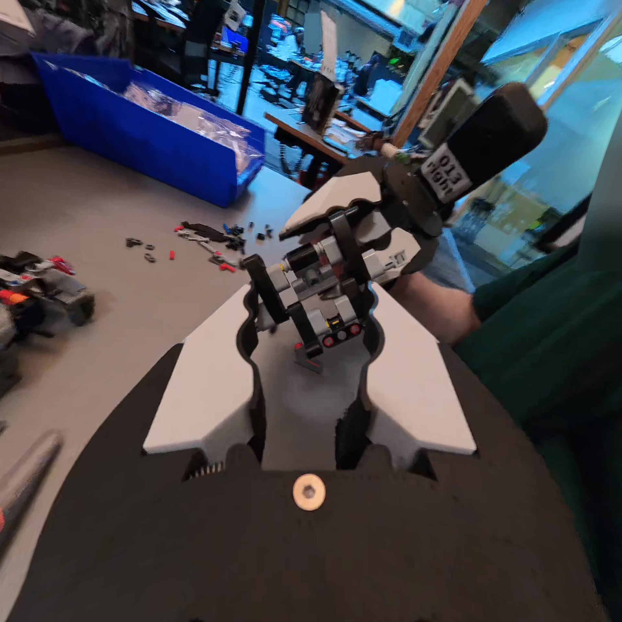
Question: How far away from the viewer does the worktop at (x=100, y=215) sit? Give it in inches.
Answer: 13.3 in

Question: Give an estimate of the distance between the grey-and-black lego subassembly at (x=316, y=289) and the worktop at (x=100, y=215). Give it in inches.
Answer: 13.9 in

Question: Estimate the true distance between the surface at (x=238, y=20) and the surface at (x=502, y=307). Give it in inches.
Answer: 156.7 in

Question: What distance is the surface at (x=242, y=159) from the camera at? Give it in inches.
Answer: 20.6 in

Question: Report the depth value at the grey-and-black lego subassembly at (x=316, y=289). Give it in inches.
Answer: 5.7 in

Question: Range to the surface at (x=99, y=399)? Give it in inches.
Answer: 8.0 in

